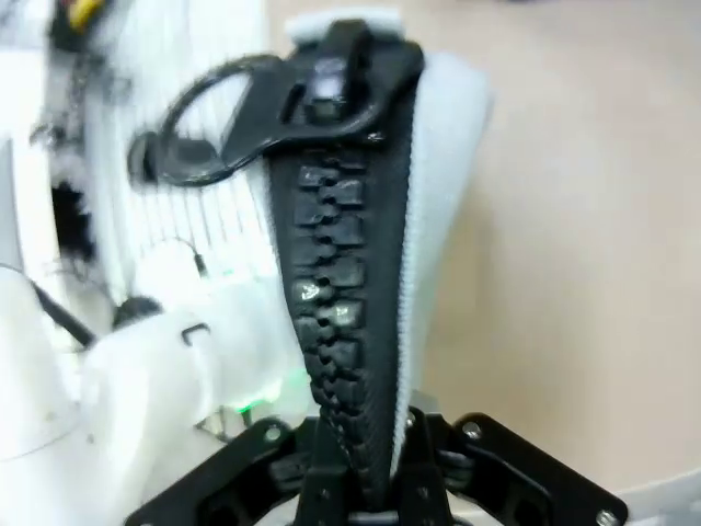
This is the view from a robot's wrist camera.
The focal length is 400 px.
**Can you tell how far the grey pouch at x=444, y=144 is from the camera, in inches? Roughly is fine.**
3 in, roughly.

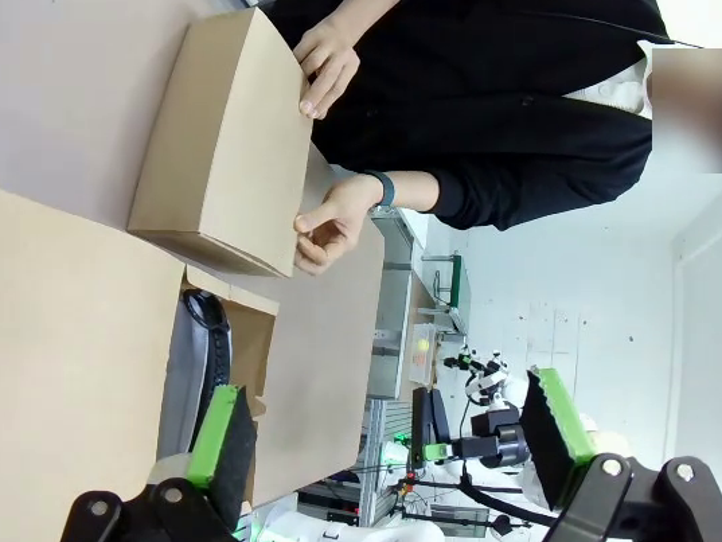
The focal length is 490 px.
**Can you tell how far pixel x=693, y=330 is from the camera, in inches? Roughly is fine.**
121 in, roughly.

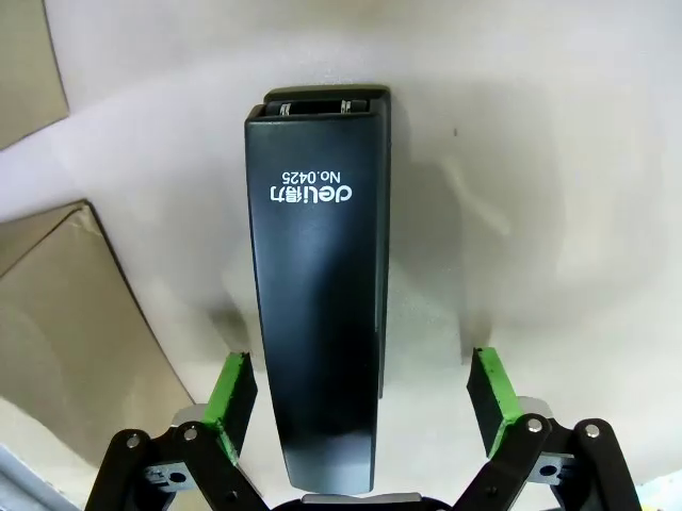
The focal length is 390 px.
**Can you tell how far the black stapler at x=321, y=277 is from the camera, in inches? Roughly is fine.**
4 in, roughly.

